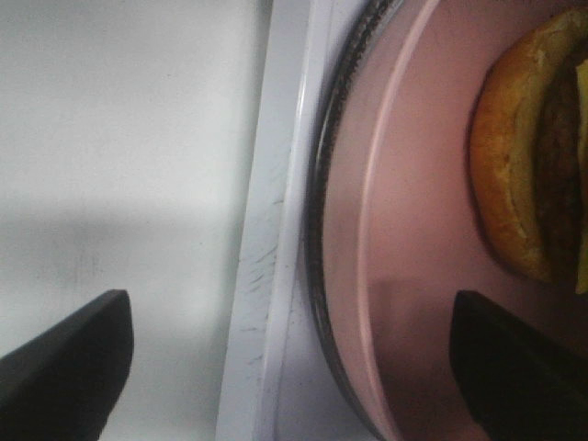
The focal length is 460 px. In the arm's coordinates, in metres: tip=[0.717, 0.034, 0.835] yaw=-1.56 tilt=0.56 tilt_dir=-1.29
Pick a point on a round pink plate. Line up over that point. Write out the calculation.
Round pink plate: at (412, 184)
Where the gripper would land: (188, 242)
Offset right in the picture: about 0.066 m
Offset up in the picture: about 0.027 m
Picture right, in the arm's axes = (cos(yaw), sin(yaw)) = (cos(-1.56), sin(-1.56)) = (0.011, -1.000)
Picture up, in the arm's axes = (-sin(yaw), cos(yaw)) = (1.000, 0.011)
Move = offset right * picture right + offset up * picture up = 0.066 * (0.011, -1.000) + 0.027 * (1.000, 0.011) = (0.028, -0.066) m
Goal = tip + move = (0.717, 0.034) + (0.028, -0.066) = (0.745, -0.032) m
Distance to move = sqrt(0.028^2 + (-0.066)^2) = 0.072 m
Lined up before moving (within 0.02 m)? 0.072 >= 0.02, so no
